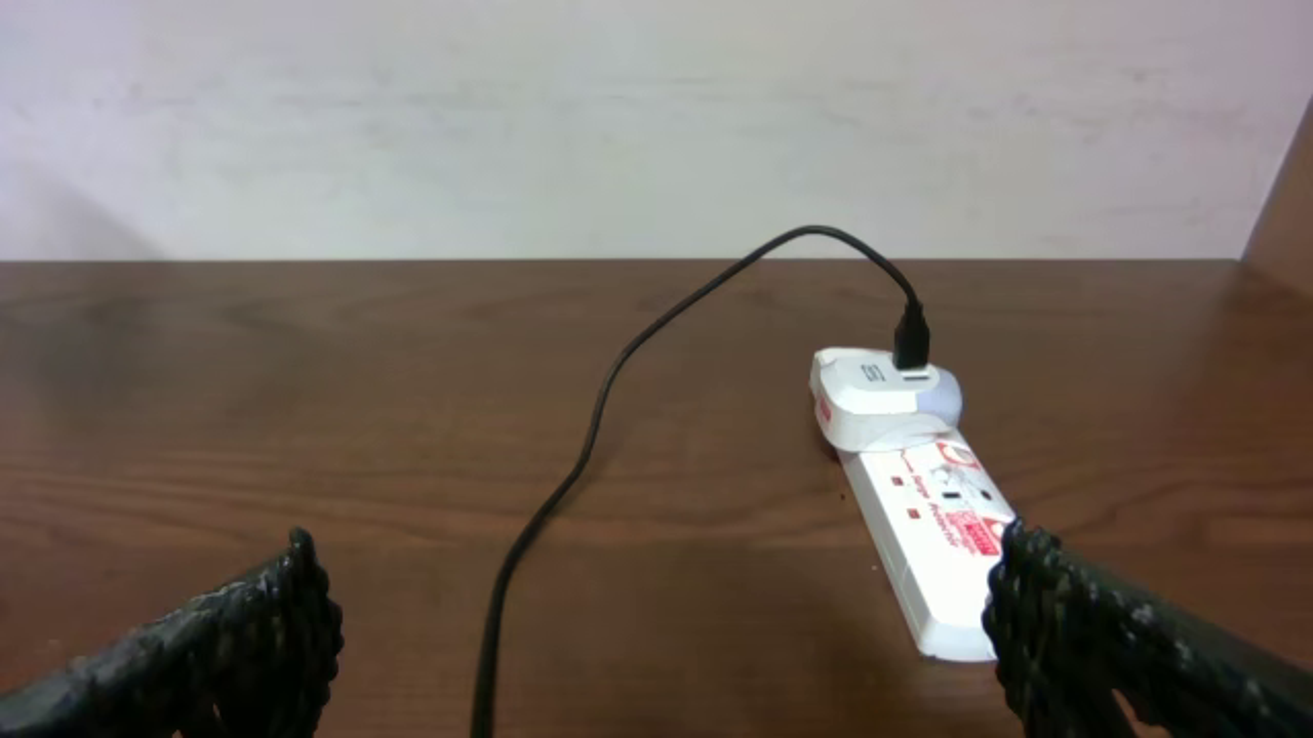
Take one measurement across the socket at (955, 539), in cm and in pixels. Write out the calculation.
Actual span ~ 6.5 cm
Edge pixels: (887, 567), (1015, 515)
Span in pixels = sqrt((1015 - 887)**2 + (567 - 515)**2) = 138 px
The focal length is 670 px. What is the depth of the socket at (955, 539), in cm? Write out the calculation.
Depth = focal length * actual span / span in pixels = 670 * 6.5 / 138 = 31.6 cm
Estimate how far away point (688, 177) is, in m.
0.583
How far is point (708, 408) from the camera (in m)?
0.420
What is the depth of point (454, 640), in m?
0.278
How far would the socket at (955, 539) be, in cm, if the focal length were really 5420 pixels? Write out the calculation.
Depth = focal length * actual span / span in pixels = 5420 * 6.5 / 138 = 255.3 cm
